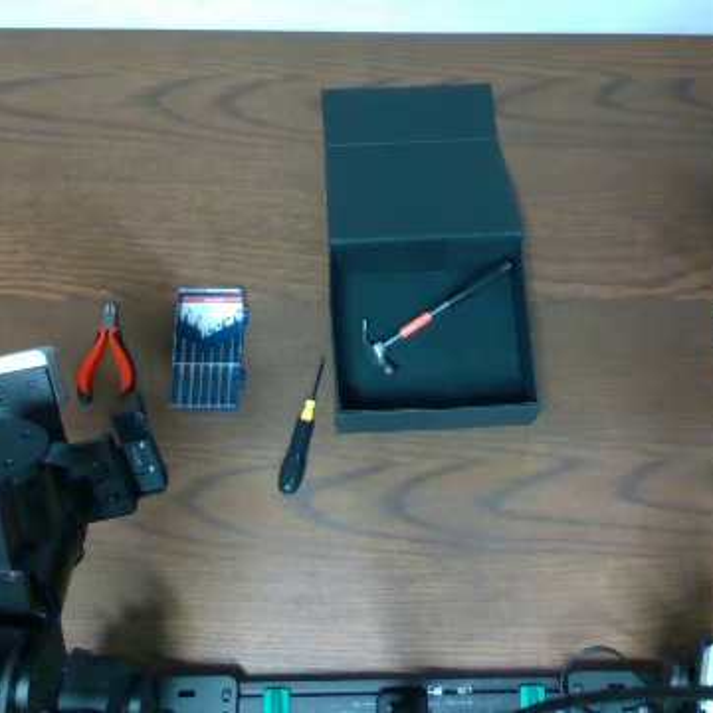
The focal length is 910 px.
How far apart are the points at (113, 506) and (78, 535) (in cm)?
5.4
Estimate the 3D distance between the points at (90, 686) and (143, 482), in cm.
17.3
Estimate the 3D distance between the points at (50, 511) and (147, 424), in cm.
12.5
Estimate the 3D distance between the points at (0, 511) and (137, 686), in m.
0.292
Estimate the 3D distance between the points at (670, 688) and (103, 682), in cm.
44.0
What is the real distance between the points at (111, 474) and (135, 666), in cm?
18.8
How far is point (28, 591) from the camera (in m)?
0.494
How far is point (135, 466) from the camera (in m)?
0.635
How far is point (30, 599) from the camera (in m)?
0.498
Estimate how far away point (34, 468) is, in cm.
48.8
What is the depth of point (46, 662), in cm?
49.0
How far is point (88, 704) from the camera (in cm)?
67.1
